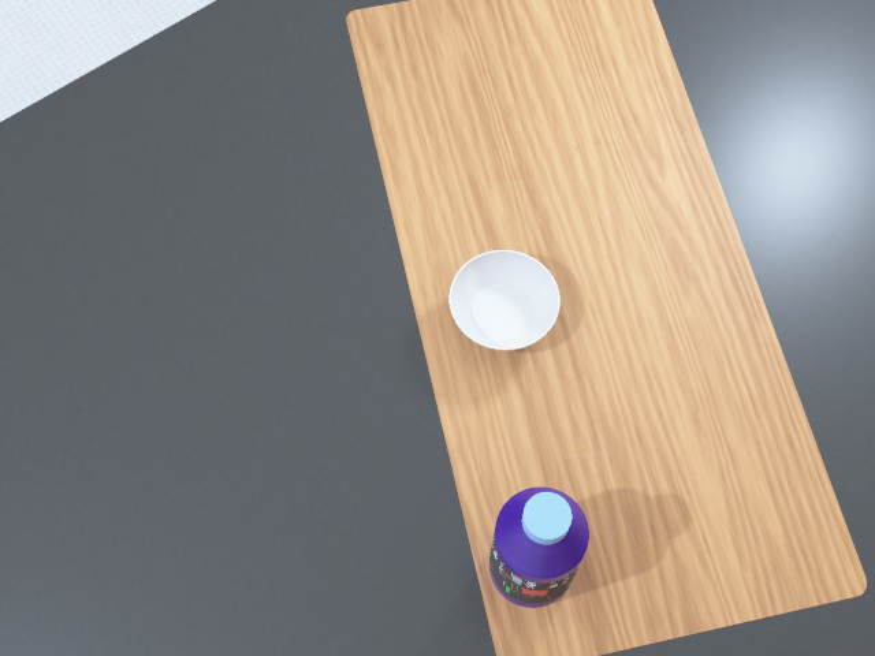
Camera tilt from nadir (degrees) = 24
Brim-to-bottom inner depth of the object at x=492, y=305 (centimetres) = 2.4
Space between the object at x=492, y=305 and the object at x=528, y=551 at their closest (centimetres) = 12.4
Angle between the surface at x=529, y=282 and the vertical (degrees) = 42
